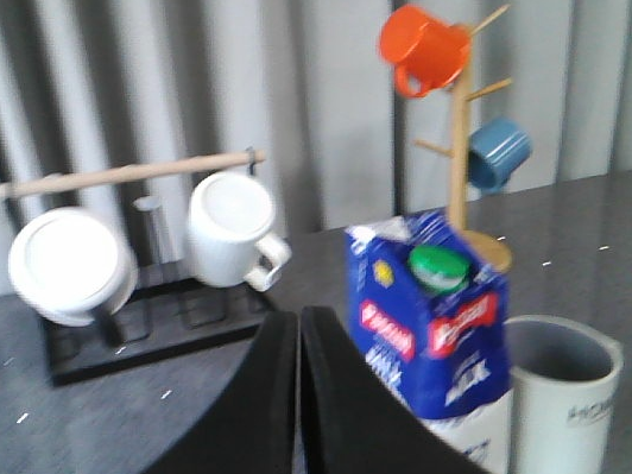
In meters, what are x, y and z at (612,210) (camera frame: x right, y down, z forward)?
(0.417, -0.037, 0.828)

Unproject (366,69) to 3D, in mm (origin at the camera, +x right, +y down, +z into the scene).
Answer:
(65, -214, 734)

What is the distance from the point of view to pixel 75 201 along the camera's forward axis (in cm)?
65.3

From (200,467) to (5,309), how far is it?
2.196 feet

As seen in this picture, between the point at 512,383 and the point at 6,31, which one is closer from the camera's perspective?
the point at 512,383

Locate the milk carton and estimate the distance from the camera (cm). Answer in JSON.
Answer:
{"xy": [430, 334], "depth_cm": 30.6}

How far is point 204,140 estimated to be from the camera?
0.73 m

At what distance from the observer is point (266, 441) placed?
0.234ft

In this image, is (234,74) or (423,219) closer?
(423,219)

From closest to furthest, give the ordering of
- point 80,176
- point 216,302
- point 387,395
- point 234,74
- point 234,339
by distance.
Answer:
point 387,395, point 80,176, point 234,339, point 216,302, point 234,74

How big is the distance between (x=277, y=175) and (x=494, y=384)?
18.57 inches

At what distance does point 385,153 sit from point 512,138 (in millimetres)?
173

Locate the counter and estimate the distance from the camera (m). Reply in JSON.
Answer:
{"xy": [2, 417], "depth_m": 0.495}

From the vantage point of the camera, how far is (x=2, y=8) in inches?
22.52

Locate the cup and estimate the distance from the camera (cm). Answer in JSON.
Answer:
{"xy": [561, 397], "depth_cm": 37.6}

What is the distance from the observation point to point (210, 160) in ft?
1.82

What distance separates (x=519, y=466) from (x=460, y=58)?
38.5 centimetres

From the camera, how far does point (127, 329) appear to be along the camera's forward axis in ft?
1.97

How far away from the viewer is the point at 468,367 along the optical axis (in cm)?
32.7

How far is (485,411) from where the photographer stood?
13.65 inches
